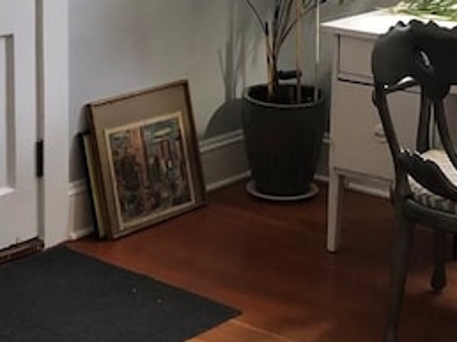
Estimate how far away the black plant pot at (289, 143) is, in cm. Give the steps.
Edges: (284, 84), (284, 202)
Actual size ≈ 40.1 cm
Size in pixels = 202 − 84 = 118 px
Focal length ≈ 1250 px
Distance from the camera = focal length × actual size ÷ size in pixels = 1250 × 40.1 ÷ 118 = 424.8 cm
